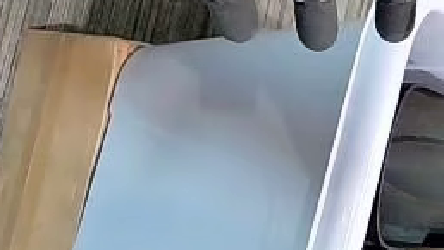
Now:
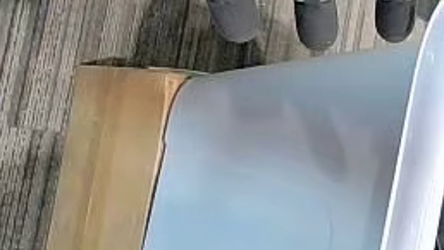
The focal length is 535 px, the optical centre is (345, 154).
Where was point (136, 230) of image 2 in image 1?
[75, 201]
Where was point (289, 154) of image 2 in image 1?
[232, 130]
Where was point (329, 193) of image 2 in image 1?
[268, 171]
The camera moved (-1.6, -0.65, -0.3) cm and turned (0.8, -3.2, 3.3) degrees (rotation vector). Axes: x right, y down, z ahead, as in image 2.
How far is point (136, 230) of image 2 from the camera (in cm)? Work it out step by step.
Same point in image 1: (75, 201)
Lens distortion: small
Without the rotation = (75, 201) rotated by (-0.8, 3.2, -3.3) degrees = (114, 221)
Parallax in x = 114 - 136 = -22 px
Pixels from centre = 114 - 345 = -231 px
Depth = (focal length * move right - pixels from centre * move ahead) / parallax = (535 * (-1.6) - (-231) * (-0.3)) / (-22) = (-856 - 69.3) / (-22) = -925.3 / (-22) = 42.1 cm
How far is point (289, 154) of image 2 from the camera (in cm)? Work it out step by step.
Same point in image 1: (232, 130)
Lens distortion: small
Without the rotation = (232, 130) rotated by (-0.8, 3.2, -3.3) degrees = (262, 143)
Parallax in x = 262 - 289 = -27 px
Pixels from centre = 262 - 345 = -83 px
Depth = (focal length * move right - pixels from centre * move ahead) / parallax = (535 * (-1.6) - (-83) * (-0.3)) / (-27) = (-856 - 24.9) / (-27) = -880.9 / (-27) = 32.6 cm
